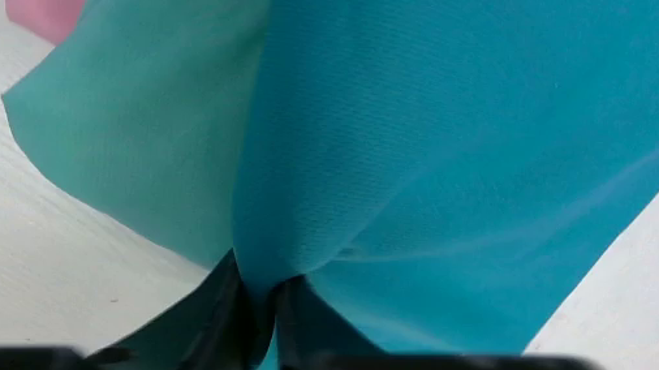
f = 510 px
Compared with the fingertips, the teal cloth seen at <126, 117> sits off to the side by forty-three millimetres left.
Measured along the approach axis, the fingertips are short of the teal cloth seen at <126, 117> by thirty-five millimetres.
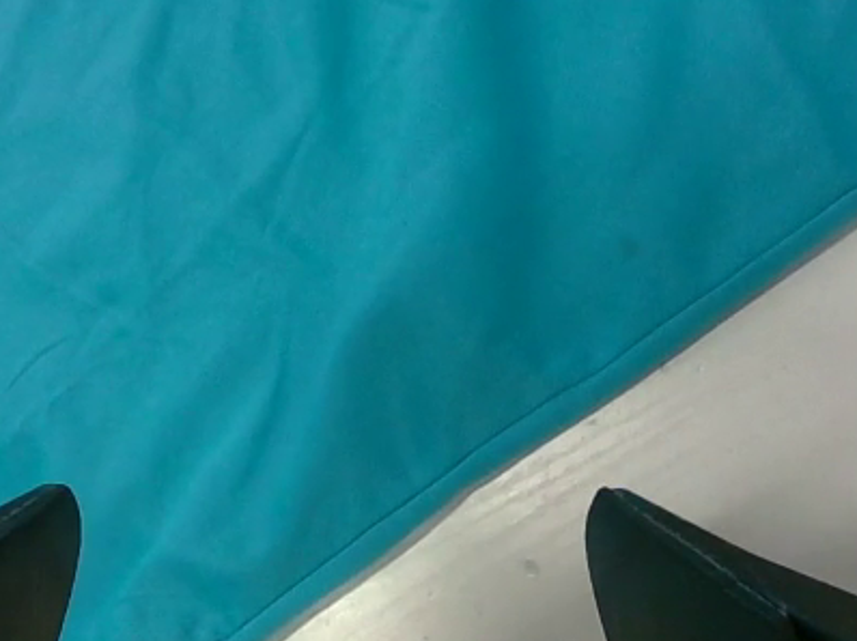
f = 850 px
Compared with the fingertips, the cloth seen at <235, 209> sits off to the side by twenty-nine millimetres left.
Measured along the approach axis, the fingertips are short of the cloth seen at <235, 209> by one hundred thirty-nine millimetres.
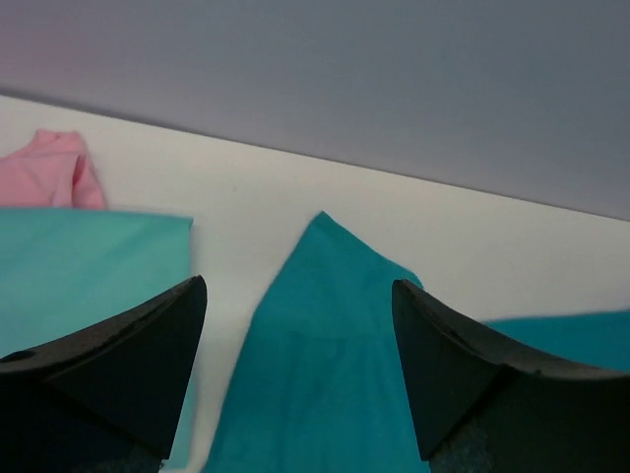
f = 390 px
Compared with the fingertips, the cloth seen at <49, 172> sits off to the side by two hundred twenty-one millimetres left.
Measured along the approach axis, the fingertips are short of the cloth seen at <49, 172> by one hundred sixty-five millimetres.
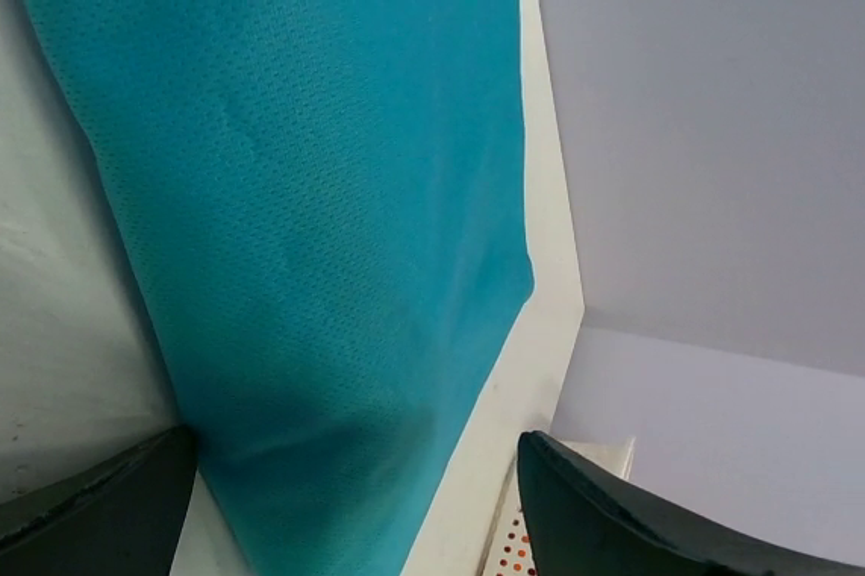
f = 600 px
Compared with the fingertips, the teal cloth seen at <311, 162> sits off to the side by eight millimetres left.
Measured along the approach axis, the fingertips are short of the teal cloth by twenty-one millimetres.
